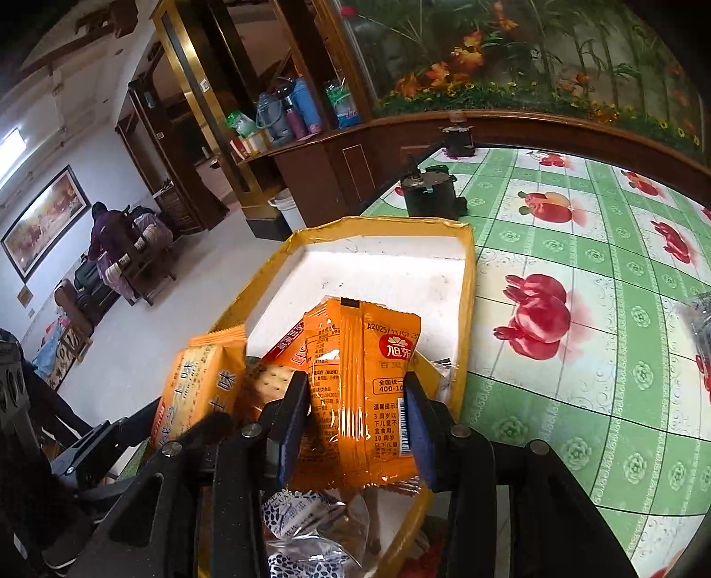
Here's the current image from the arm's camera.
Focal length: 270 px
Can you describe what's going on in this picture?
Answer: A black gripper is holding an orange wrapped packet over a white container with a yellow rim, which has more packets in it. Beside it is a table with a green-and-white cloth printed with red fruit. In the background, a person in dark clothes sits in a room with a framed picture on the wall.
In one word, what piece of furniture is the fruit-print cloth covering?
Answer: Table
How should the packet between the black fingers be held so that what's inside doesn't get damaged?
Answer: Grip it lightly by the sides, since squeezing hard could crush the contents or burst the wrapper.
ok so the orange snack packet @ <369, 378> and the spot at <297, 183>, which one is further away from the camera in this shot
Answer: spot at <297, 183>
